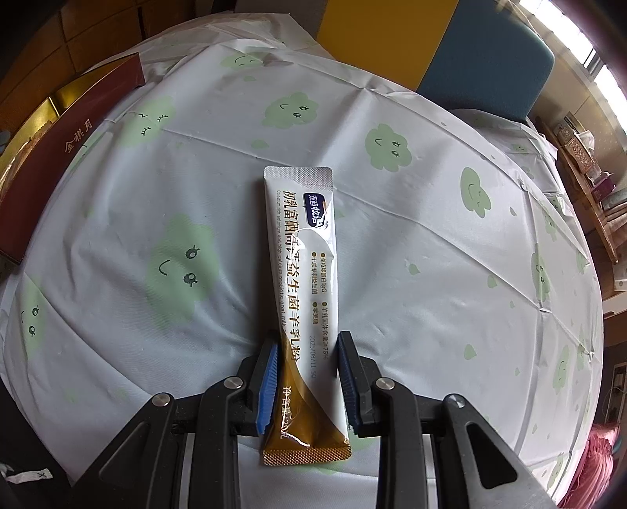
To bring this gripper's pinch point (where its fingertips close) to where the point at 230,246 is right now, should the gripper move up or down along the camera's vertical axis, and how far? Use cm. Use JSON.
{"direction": "up", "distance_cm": 5.2}

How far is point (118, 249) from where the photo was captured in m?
0.118

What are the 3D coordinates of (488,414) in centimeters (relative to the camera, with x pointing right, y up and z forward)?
(13.5, -10.5, 11.8)

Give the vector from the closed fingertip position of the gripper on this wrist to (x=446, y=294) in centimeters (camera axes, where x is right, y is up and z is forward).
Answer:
(9.3, 2.2, 1.5)

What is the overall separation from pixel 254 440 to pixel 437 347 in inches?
4.70

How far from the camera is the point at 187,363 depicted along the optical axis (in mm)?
106

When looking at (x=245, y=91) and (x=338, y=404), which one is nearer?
(x=338, y=404)

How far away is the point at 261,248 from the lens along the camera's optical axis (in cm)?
13.4

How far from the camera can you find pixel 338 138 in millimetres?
174

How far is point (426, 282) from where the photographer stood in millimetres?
144

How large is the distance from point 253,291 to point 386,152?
15.6 cm

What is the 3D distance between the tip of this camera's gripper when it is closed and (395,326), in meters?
0.050

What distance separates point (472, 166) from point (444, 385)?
22.5cm

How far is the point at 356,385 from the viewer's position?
7.7 cm

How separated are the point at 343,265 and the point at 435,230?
8.2 cm

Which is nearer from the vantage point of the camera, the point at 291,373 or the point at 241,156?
the point at 291,373

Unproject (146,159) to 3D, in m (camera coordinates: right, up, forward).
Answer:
(-0.126, 0.090, 0.142)

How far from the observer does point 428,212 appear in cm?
16.4

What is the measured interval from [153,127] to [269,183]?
133 millimetres

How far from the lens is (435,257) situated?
0.498ft

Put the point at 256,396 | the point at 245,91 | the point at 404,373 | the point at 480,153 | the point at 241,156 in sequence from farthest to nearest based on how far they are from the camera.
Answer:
the point at 480,153
the point at 245,91
the point at 241,156
the point at 404,373
the point at 256,396

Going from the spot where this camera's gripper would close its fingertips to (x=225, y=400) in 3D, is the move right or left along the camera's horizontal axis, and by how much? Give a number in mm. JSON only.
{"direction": "left", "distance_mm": 28}

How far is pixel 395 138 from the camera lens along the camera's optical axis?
7.38 inches

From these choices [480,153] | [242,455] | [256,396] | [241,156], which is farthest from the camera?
[480,153]

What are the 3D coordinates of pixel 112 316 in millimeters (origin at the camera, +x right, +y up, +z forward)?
(-114, -25, 105)

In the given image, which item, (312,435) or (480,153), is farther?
(480,153)

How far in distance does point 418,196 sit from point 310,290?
0.120 metres
